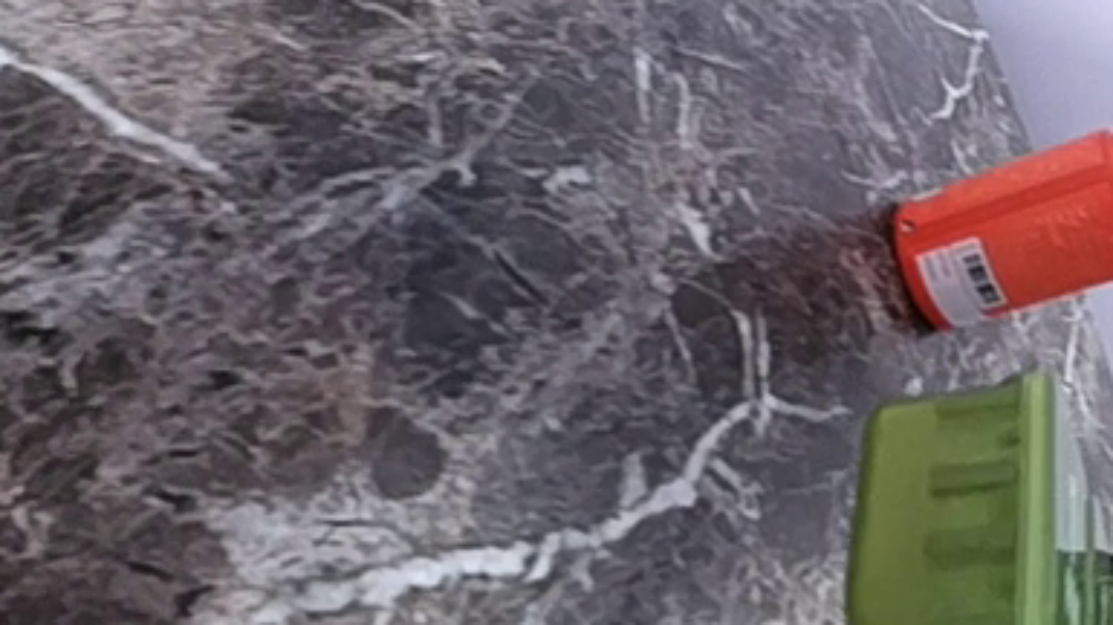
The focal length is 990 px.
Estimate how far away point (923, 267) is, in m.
0.340
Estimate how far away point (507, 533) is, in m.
0.180
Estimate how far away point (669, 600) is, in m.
0.211
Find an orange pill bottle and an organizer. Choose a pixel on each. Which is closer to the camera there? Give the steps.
Orange pill bottle: pixel (1042, 230), depth ≈ 31.3 cm
Organizer: pixel (984, 594), depth ≈ 9.4 cm
Compare the depths: 9.4 < 31.3
Closer: organizer
